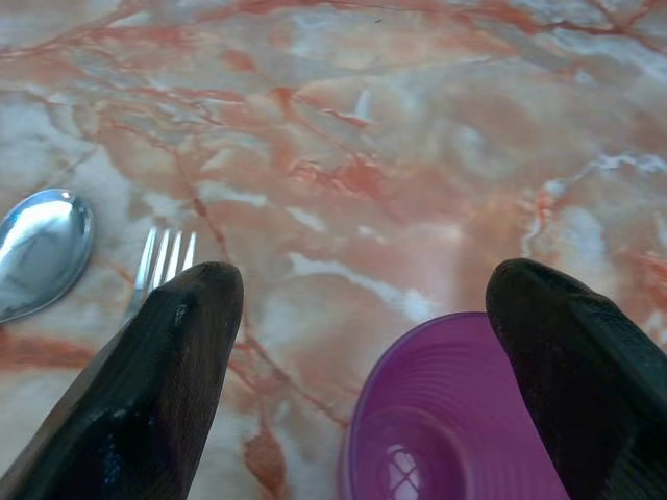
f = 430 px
Q: Depth check: is point (167, 51) in front of the purple plastic cup located at (459, 418) from the camera's point of view?
A: No
Q: So how far away from us is point (534, 153) in this picture in cm?
A: 28.4
Q: Can you estimate how far the purple plastic cup located at (459, 418) is from point (534, 153) in cm?
A: 19.0
Q: Assess if point (48, 391) is at a larger distance from the camera than point (312, 99).
A: No
Q: What's nearer the camera in this picture, point (560, 358) or point (477, 464)?
A: point (560, 358)
